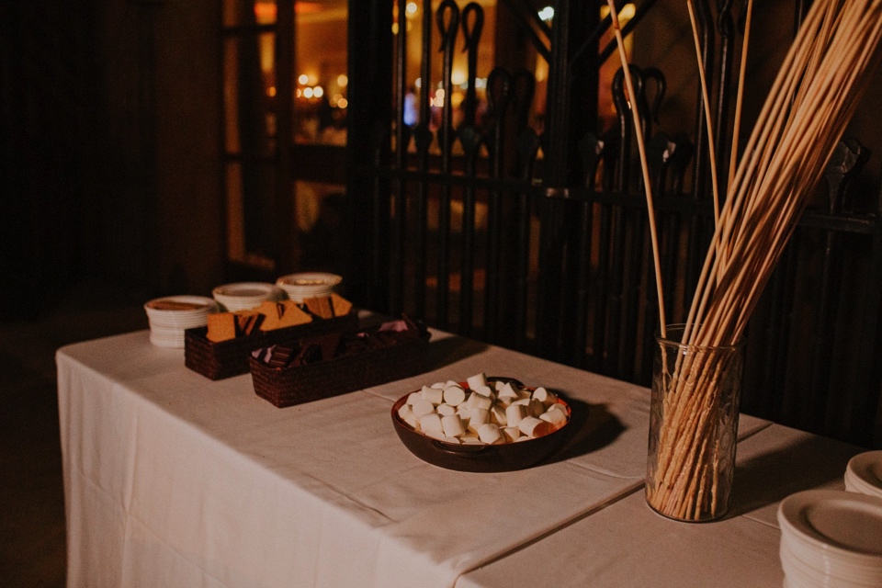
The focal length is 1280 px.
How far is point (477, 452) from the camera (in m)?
1.790
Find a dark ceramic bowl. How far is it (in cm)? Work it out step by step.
Location: (480, 451)
Edges: (402, 442), (557, 449)
Size in pixels = √((557 - 402)² + (449 - 442)²) = 155 px
Actual size ≈ 21.8 cm
Depth = focal length × actual size / size in pixels = 1280 × 21.8 / 155 = 180.0 cm
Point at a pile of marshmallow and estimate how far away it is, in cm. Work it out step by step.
Location: (482, 412)
Edges: (398, 412), (569, 415)
Size in pixels = √((569 - 398)² + (415 - 412)²) = 171 px
Actual size ≈ 24.8 cm
Depth = focal length × actual size / size in pixels = 1280 × 24.8 / 171 = 185.6 cm
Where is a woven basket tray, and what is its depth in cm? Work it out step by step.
Location: (341, 373)
Edges: (254, 390), (425, 355)
Size in pixels = √((425 - 254)² + (390 - 355)²) = 175 px
Actual size ≈ 28.7 cm
Depth = focal length × actual size / size in pixels = 1280 × 28.7 / 175 = 209.9 cm
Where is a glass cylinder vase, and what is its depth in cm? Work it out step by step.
Location: (694, 427)
Edges: (684, 326), (688, 519)
Size in pixels = √((688 - 684)² + (519 - 326)²) = 193 px
Actual size ≈ 25.0 cm
Depth = focal length × actual size / size in pixels = 1280 × 25.0 / 193 = 165.8 cm
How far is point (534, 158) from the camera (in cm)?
261.3
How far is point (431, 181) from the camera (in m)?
2.785
